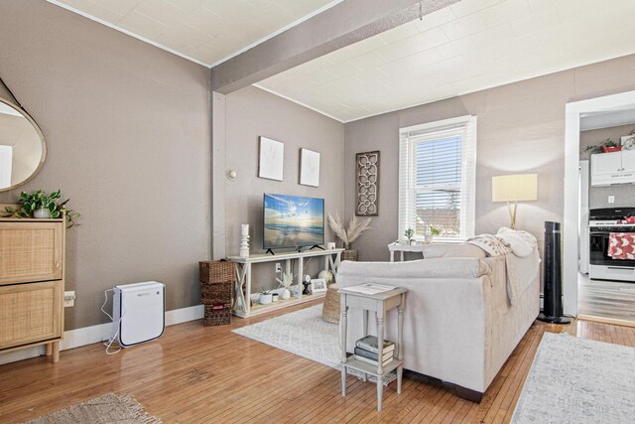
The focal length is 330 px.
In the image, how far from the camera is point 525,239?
2.99 meters

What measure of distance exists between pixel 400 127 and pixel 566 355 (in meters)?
3.64

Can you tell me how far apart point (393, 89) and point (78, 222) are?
3.86m

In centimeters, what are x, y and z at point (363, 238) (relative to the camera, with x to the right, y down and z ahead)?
(78, 45, 559)

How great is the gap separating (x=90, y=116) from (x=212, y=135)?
1.19 meters

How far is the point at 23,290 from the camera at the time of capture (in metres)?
2.30

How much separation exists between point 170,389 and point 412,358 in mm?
1551

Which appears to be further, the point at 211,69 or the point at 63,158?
the point at 211,69

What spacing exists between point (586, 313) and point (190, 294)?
449cm

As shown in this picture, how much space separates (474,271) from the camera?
1865mm

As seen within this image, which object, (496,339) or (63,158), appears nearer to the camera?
(496,339)

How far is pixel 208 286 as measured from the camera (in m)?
3.42

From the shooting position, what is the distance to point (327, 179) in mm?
5500

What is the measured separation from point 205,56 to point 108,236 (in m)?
2.09

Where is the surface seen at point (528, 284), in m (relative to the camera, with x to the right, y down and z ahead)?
(1.84, 0.63, 2.90)

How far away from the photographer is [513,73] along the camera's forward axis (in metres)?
3.95

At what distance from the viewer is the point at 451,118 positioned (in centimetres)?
466

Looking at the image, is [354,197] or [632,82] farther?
[354,197]

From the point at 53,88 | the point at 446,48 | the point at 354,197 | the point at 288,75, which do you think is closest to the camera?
the point at 53,88

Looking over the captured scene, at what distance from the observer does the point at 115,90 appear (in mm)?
3043

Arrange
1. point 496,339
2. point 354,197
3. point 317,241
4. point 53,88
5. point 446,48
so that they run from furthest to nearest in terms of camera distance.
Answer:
point 354,197, point 317,241, point 446,48, point 53,88, point 496,339

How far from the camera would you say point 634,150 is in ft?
17.9

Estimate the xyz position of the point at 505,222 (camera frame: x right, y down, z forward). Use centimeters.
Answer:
(239, 14, 421)
